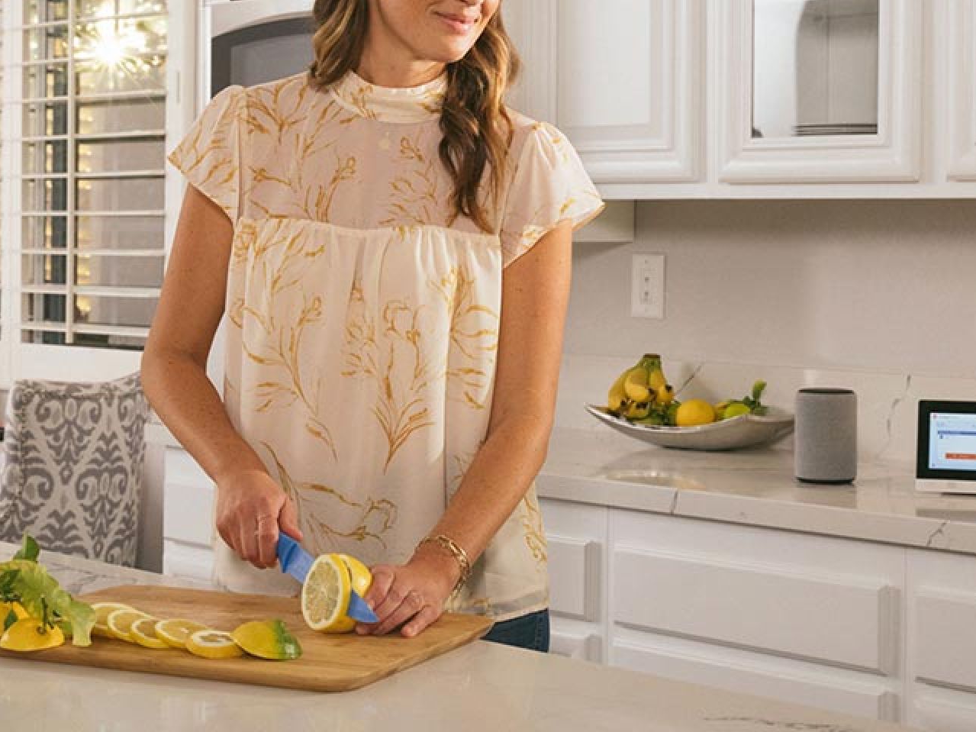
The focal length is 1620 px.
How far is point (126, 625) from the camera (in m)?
1.355
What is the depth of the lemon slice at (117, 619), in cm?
137.6
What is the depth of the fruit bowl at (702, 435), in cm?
293.0
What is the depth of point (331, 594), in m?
1.388
